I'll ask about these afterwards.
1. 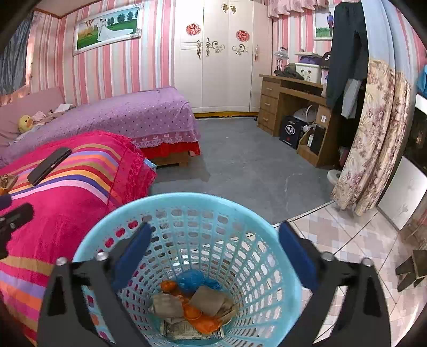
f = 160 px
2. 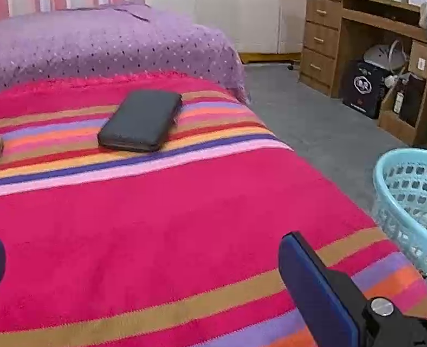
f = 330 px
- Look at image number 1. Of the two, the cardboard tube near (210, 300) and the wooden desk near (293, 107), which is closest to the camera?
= cardboard tube
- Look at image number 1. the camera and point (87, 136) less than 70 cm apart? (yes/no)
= yes
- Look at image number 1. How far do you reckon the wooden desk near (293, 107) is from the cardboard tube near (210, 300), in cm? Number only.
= 201.3
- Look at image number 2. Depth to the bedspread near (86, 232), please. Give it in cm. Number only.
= 26.3
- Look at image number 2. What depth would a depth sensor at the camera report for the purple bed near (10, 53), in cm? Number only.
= 93.0
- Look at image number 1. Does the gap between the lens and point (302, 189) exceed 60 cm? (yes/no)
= yes
